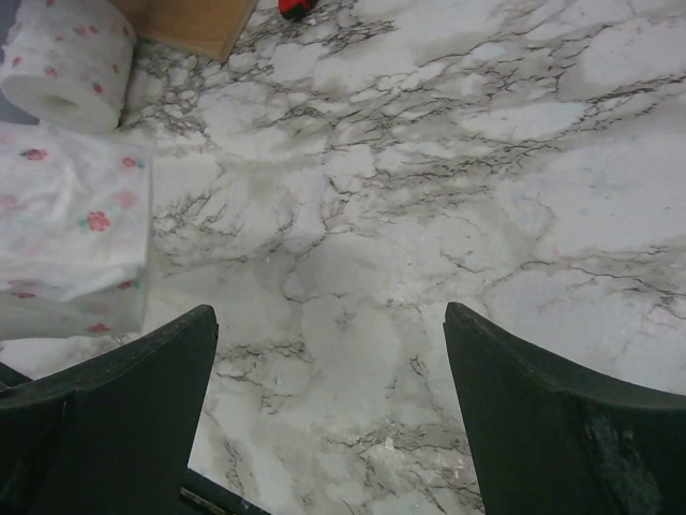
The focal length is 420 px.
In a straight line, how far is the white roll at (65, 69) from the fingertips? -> 0.442 meters
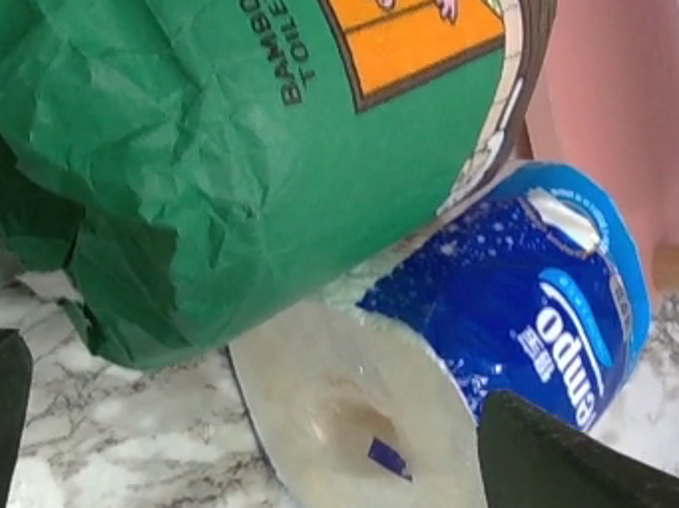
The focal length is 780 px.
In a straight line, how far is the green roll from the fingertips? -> 0.064 meters
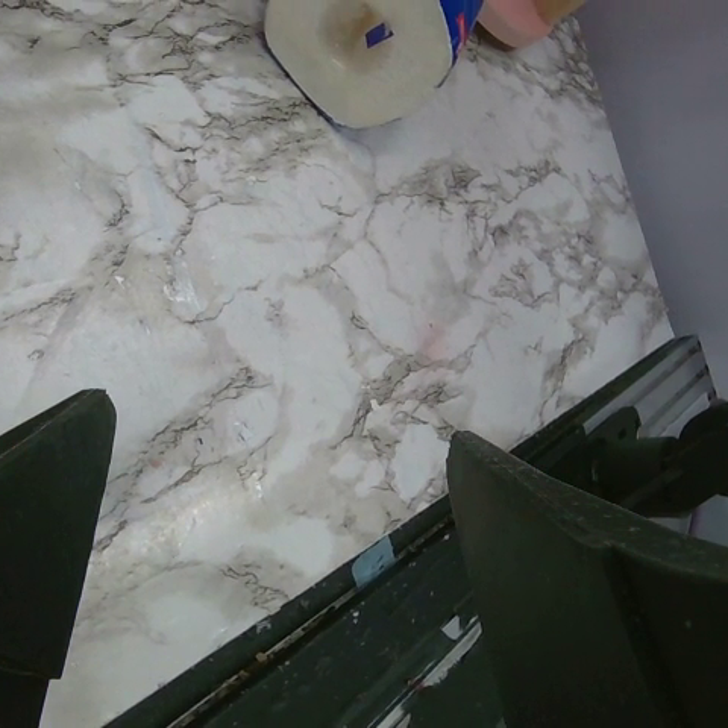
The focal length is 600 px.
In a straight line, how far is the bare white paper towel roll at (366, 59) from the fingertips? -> 0.270 meters
